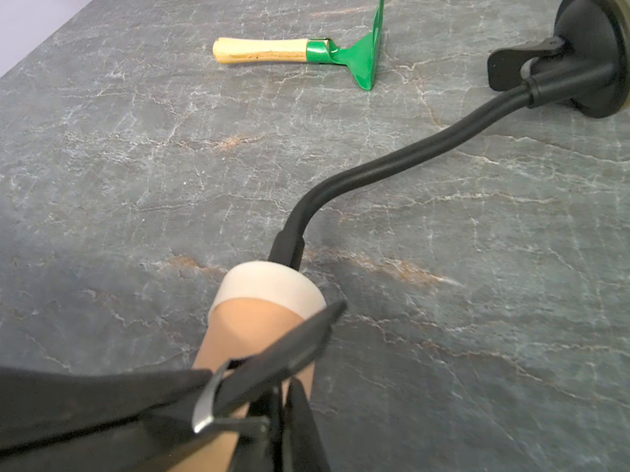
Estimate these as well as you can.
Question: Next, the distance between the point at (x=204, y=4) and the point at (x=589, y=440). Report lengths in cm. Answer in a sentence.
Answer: That's roughly 47.9 cm.

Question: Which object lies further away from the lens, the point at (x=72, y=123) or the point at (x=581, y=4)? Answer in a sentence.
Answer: The point at (x=72, y=123) is farther.

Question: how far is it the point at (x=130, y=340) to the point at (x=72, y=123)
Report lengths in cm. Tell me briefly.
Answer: Best guess: 24.6 cm.

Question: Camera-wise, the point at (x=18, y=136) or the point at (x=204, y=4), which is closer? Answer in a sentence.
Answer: Pretty sure it's the point at (x=18, y=136).

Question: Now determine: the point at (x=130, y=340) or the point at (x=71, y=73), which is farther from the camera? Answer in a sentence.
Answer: The more distant is the point at (x=71, y=73).

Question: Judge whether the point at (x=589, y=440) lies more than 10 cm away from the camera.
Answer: yes

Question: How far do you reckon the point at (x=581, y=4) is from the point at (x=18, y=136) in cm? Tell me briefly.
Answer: roughly 48.1 cm

